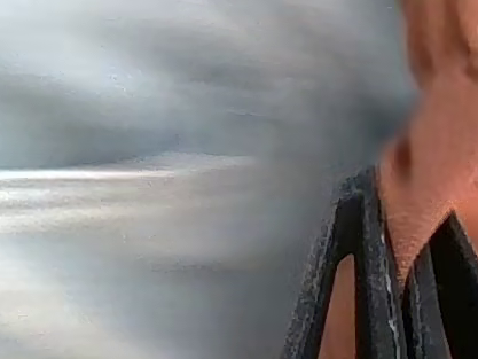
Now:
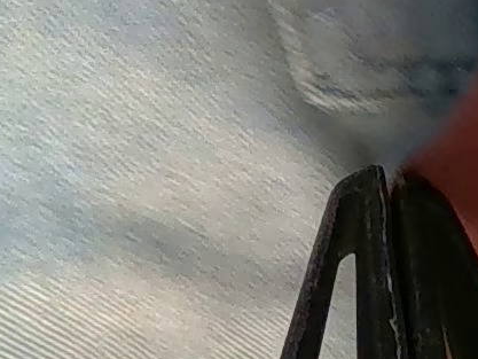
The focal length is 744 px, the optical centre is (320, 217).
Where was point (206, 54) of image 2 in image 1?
out of view
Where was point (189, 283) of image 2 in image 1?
out of view
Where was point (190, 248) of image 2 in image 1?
out of view
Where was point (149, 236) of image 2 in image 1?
out of view
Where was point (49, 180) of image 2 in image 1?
out of view
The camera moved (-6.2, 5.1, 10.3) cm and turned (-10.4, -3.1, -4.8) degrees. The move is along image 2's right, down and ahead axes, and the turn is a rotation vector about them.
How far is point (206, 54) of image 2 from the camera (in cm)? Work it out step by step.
Match in image 1: out of view, so can't triangulate
Estimated depth ≈ 12.8 cm
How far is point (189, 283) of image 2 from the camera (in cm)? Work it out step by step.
Match in image 1: out of view, so can't triangulate
Estimated depth ≈ 14.7 cm
